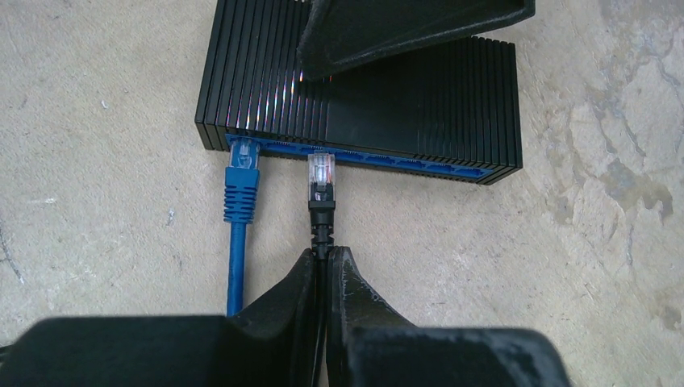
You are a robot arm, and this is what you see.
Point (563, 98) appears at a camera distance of 0.203 m.
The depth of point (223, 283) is 0.143 m.
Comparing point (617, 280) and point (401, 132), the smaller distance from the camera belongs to point (401, 132).
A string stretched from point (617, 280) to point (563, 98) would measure 0.106 m.
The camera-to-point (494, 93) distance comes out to 0.163 m.
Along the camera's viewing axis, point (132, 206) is 0.143 m out.
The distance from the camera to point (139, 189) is 0.145 m.
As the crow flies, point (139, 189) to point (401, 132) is 0.113 m.
